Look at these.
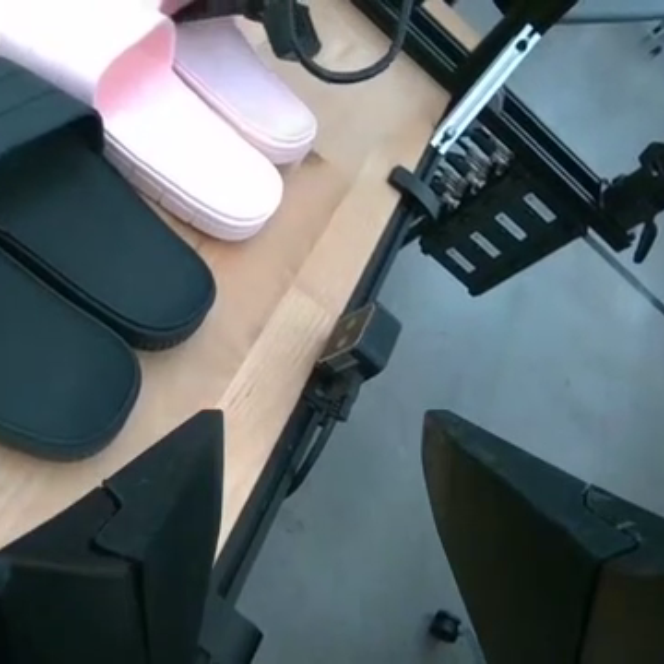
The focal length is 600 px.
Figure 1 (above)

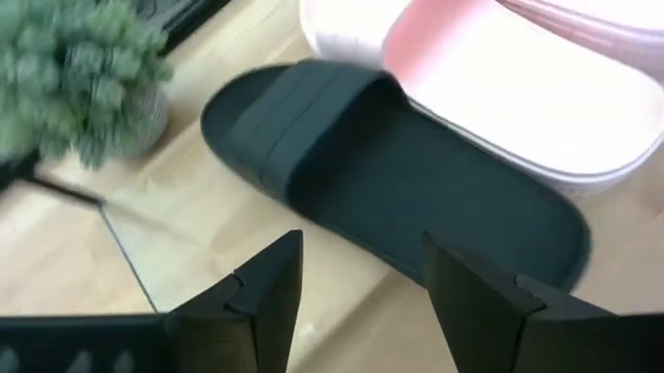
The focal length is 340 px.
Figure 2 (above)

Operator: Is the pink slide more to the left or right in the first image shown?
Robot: left
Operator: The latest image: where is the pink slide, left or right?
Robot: right
